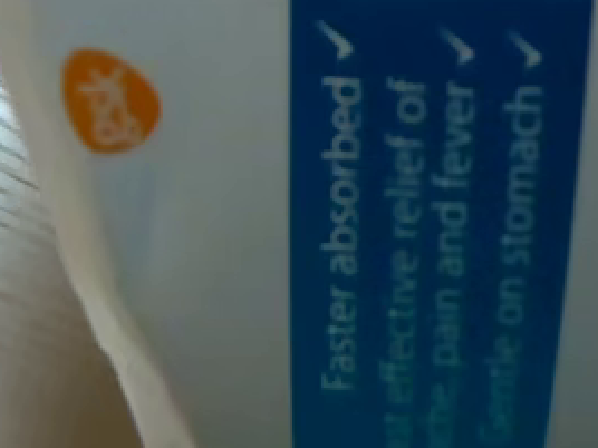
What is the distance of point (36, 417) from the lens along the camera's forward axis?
6.25 inches

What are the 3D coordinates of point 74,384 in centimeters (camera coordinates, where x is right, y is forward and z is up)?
(-4.4, 15.5, -3.2)

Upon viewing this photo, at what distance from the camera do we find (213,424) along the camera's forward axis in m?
0.059

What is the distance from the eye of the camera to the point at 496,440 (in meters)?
0.055

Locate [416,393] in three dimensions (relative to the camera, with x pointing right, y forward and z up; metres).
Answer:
(0.009, 0.054, -0.013)

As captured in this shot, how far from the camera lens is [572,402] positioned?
5.3cm

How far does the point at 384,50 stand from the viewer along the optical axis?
0.146 feet

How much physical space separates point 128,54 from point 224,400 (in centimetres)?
2.7

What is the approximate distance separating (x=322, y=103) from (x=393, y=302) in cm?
1.5

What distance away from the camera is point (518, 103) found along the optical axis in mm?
44

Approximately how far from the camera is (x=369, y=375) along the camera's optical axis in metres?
0.054

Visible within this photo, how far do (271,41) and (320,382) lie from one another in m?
0.025

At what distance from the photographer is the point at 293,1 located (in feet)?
0.146

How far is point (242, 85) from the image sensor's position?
4.7 cm

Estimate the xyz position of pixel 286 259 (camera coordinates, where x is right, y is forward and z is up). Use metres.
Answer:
(-0.001, 0.051, -0.002)

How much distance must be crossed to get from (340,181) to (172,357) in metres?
0.019

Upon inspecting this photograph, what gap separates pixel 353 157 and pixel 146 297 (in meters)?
0.019
